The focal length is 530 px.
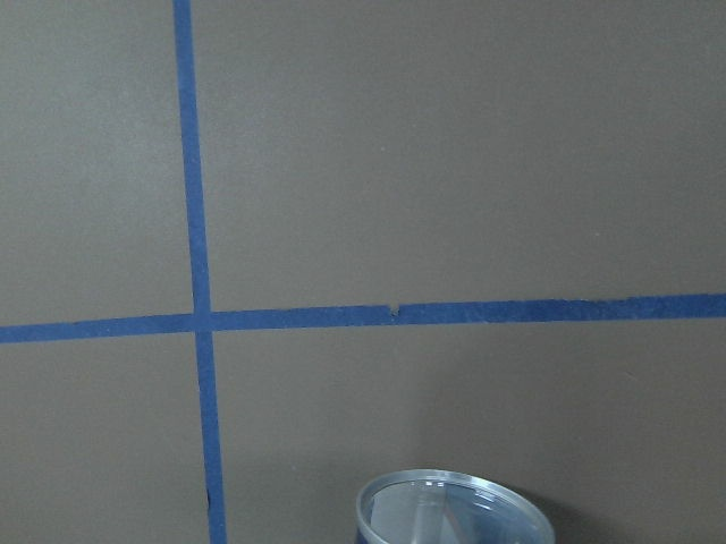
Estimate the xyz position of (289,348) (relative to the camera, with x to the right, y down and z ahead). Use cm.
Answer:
(-3.7, 3.8, 26.6)

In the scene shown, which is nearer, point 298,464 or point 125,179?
point 298,464

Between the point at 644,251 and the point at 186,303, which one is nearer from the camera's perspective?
the point at 644,251

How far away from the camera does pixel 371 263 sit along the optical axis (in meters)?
0.254

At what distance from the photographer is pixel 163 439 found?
0.287 metres

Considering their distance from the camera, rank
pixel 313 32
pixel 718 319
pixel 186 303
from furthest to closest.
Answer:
1. pixel 186 303
2. pixel 313 32
3. pixel 718 319

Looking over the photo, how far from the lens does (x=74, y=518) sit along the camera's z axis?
0.998 feet

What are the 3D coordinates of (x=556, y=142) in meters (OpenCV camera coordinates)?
(0.085, -0.058, 0.232)

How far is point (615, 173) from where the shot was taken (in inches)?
8.88

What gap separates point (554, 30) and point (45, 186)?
281mm

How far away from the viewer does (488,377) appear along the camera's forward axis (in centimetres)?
24.2

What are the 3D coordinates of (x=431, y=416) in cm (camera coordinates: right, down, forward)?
(3.2, 6.7, 24.9)

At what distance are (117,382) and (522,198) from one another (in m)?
0.236

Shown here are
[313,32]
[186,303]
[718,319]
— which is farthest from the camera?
[186,303]

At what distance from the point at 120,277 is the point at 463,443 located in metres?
0.201

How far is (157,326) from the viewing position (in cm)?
28.5

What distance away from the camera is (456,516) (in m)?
0.238

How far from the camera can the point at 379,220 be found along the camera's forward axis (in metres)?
0.253

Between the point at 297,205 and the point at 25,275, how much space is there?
174mm

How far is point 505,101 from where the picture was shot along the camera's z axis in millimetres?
237

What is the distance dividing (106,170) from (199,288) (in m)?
0.086

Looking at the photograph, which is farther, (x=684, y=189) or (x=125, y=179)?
(x=125, y=179)

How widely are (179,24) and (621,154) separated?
0.228 metres
